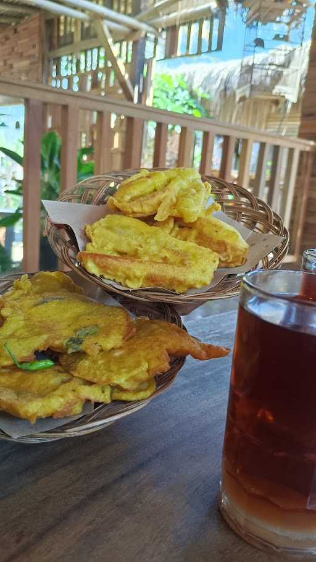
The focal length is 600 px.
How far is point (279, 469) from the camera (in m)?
0.317
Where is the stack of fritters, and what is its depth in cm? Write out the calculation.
Pixel: (162, 233)
Opposite edges: (88, 237), (235, 230)
Apparent size = √((235 − 88)² + (237 − 230)²) = 147 px
Physical size ≈ 12.6 cm
Depth = focal length × physical size / apparent size = 600 × 12.6 / 147 = 51.4 cm
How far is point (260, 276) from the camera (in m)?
0.336
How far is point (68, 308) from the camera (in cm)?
43.7
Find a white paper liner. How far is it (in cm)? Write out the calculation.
Pixel: (101, 210)
Opposite edges: (49, 216), (264, 257)
Apparent size = √((264 − 49)² + (257 − 216)²) = 219 px
Physical size ≈ 19.8 cm
Depth = focal length × physical size / apparent size = 600 × 19.8 / 219 = 54.2 cm
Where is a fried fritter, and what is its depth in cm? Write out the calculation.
Pixel: (140, 355)
Opposite edges: (67, 370), (225, 348)
Apparent size = √((225 − 67)² + (370 − 348)²) = 160 px
Physical size ≈ 10.2 cm
Depth = focal length × physical size / apparent size = 600 × 10.2 / 160 = 38.2 cm
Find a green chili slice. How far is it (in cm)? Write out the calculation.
Pixel: (31, 364)
Opposite edges: (10, 356), (53, 366)
Apparent size = √((53 − 10)² + (366 − 356)²) = 44 px
Physical size ≈ 2.8 cm
Depth = focal length × physical size / apparent size = 600 × 2.8 / 44 = 38.2 cm
